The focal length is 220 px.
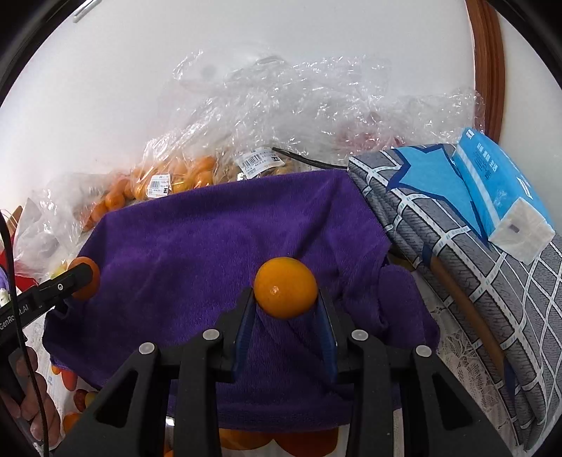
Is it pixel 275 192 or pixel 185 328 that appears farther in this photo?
pixel 275 192

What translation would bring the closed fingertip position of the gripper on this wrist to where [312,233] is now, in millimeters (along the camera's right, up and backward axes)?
(22, 41, -53)

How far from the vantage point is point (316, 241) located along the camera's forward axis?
18.0cm

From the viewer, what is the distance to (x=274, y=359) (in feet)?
0.398

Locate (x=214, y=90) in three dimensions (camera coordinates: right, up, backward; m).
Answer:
(-0.113, 0.237, -0.272)

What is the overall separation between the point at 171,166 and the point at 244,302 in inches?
10.87

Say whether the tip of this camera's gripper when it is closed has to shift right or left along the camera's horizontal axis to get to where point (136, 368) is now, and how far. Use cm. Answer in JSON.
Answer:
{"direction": "left", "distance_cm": 5.2}

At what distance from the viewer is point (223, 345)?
72 mm

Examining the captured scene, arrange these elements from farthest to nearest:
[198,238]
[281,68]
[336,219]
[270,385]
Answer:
[281,68] → [198,238] → [336,219] → [270,385]

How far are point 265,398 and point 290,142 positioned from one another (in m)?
0.271

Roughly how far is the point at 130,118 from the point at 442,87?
606 mm

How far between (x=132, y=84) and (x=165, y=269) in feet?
1.165

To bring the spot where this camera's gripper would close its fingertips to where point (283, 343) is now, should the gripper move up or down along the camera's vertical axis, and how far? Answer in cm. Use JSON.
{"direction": "down", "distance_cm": 3.0}

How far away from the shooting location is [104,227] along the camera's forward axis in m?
0.221

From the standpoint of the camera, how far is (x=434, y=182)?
0.171 metres

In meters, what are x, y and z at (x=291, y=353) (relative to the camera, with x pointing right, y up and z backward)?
(0.004, -0.071, -0.122)

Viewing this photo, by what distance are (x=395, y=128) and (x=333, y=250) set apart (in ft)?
0.805

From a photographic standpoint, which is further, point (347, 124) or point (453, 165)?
point (347, 124)

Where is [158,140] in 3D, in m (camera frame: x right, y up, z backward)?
(-0.223, 0.174, -0.304)

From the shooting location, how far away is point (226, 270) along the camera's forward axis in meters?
0.177

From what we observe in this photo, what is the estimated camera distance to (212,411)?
0.143 feet

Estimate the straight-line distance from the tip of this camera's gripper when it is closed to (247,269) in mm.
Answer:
56

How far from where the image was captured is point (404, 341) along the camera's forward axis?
0.310ft

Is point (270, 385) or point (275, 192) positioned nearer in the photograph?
point (270, 385)

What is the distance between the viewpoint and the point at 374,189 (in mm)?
172

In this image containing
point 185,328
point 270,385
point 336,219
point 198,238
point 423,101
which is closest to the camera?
point 270,385

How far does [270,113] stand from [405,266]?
0.266 meters
